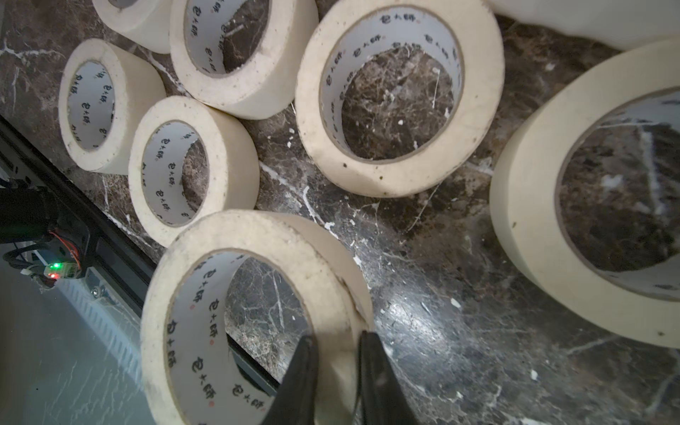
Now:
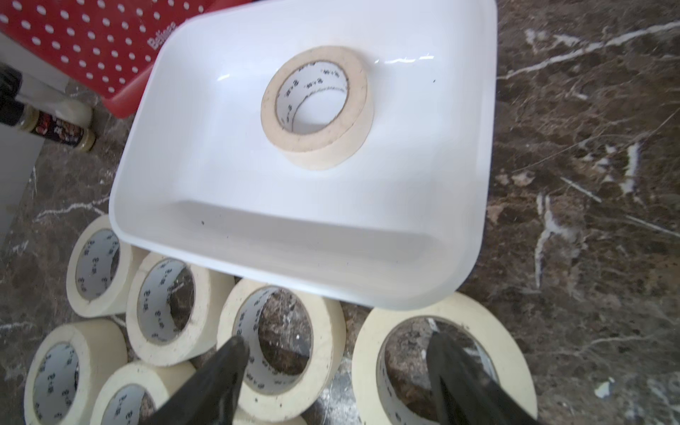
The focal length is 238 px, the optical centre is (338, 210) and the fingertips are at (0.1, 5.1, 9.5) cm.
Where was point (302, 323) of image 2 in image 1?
[412, 106]
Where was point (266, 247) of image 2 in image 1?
out of view
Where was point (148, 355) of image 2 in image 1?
[198, 88]
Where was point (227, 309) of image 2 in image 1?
[320, 35]
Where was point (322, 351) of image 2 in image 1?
[471, 116]
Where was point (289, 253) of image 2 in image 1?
out of view
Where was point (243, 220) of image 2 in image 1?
out of view
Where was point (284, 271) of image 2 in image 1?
out of view
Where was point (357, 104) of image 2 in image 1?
out of view
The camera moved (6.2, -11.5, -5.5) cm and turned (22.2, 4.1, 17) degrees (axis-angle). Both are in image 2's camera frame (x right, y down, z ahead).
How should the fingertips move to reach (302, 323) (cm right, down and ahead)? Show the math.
Same point in image 1: (412, 106)
Lens distortion: small, but non-square pixels can throw off triangulation
Estimated depth ≈ 23.5 cm
Right of the camera ≈ -3.6 cm
Down from the camera ≈ 10.4 cm
Offset = (right, down, depth) - fingertips = (-3.6, 10.4, 23.5) - (0.1, 5.1, 9.5) = (-3.7, 5.3, 14.0) cm
Would the fingertips close on that exact spot? no
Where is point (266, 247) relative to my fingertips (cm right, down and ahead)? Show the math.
Same point in image 1: out of view, so can't triangulate
Estimated depth ≈ 25.7 cm
Right of the camera ≈ -7.8 cm
Down from the camera ≈ 3.7 cm
Offset = (right, down, depth) - fingertips = (-7.8, 3.7, 25.7) - (0.1, 5.1, 9.5) = (-7.9, -1.4, 16.2) cm
Would the fingertips close on that exact spot? no
